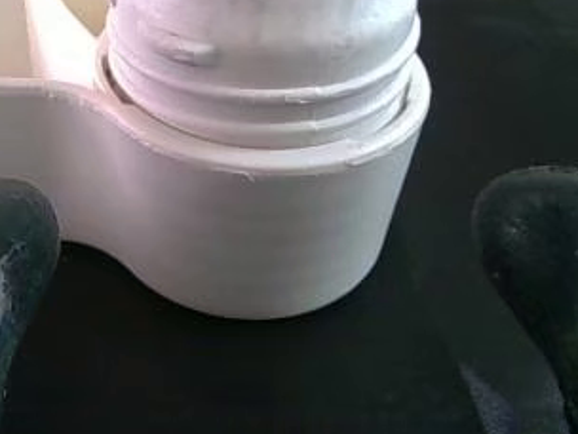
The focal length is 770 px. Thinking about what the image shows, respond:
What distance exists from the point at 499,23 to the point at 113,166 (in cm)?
14.7

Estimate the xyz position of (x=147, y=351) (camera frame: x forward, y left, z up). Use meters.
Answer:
(0.122, 0.022, -0.021)

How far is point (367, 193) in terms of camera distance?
0.382 ft

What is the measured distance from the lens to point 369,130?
4.37 inches

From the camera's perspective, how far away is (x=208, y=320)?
128 mm

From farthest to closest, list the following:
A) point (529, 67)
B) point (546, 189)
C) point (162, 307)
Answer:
point (529, 67) > point (162, 307) > point (546, 189)

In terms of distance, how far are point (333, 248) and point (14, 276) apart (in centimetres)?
5.7

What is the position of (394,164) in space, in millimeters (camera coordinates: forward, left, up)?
(116, -15, 8)

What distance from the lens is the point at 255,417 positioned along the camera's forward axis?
117 millimetres

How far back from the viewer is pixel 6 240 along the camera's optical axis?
0.077 meters

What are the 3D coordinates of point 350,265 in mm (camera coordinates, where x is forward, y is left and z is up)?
(128, -10, -8)

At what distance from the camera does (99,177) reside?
0.387ft

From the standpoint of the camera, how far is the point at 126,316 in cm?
12.6

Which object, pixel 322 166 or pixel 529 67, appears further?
pixel 529 67

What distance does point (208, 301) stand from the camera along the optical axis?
12.6 cm

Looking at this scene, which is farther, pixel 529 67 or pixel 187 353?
pixel 529 67

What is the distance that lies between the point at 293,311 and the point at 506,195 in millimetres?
46

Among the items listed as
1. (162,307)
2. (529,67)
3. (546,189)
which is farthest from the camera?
(529,67)

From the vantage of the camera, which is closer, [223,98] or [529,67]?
[223,98]

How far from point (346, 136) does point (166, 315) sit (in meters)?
0.043

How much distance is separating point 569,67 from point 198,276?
132 millimetres

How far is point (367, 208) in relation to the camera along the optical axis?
120 mm
